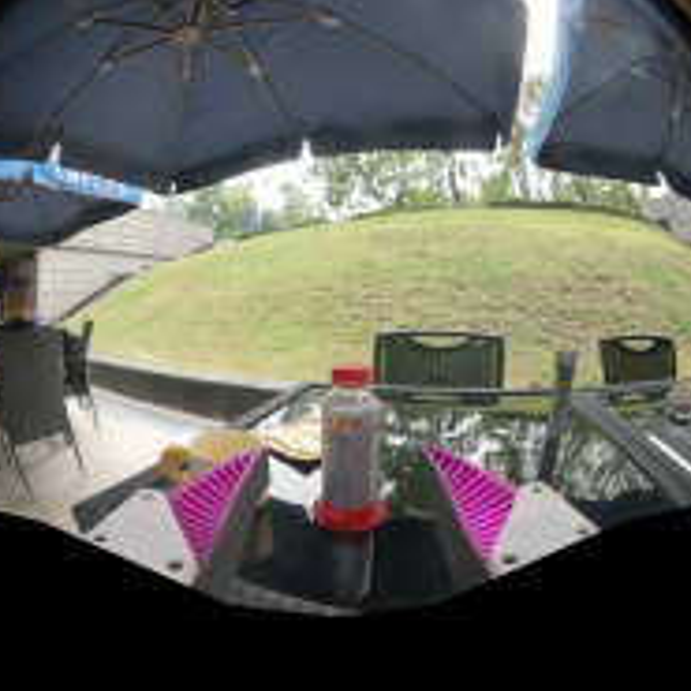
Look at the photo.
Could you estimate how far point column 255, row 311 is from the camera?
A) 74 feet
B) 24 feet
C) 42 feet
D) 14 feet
D
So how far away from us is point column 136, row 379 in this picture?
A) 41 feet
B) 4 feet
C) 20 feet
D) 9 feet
D
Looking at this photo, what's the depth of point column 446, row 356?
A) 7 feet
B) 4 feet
B
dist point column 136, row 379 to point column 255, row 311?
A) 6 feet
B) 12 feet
A
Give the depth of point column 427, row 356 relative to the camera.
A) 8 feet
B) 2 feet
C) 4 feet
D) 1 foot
C
